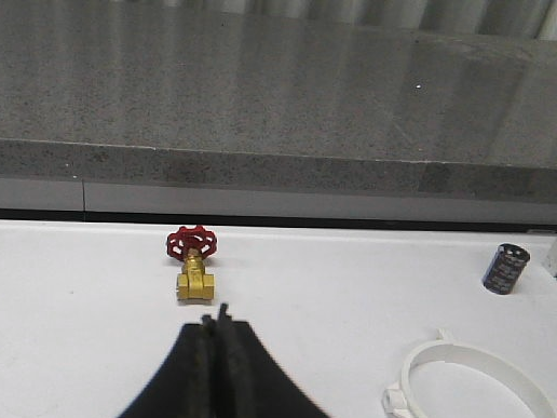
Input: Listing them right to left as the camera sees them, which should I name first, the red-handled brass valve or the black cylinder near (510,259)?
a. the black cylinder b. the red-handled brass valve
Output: a
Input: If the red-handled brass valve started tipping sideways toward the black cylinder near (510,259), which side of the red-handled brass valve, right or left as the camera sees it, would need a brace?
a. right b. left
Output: a
